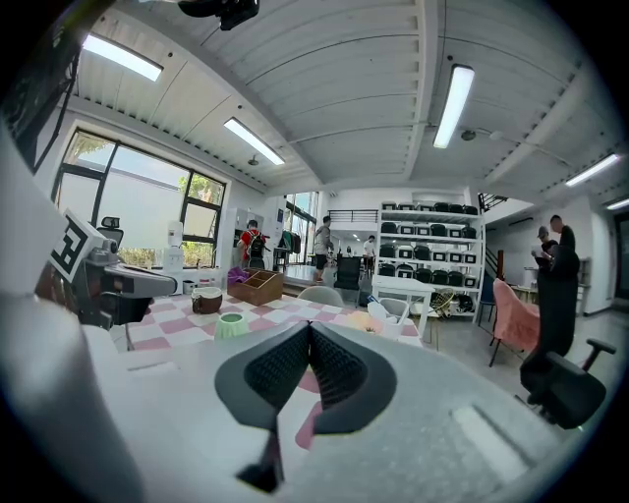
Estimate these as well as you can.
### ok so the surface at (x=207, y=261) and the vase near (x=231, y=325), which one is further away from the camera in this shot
The surface at (x=207, y=261).

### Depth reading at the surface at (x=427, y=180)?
2.54 m.

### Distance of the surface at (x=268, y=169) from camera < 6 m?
Yep.

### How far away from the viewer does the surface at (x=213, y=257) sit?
3.39 m.

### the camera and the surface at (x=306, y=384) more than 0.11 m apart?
Yep.

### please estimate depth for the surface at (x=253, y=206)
4.00 m.

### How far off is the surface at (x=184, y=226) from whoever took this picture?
2.67 m.

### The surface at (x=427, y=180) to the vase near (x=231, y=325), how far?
3.83 m.

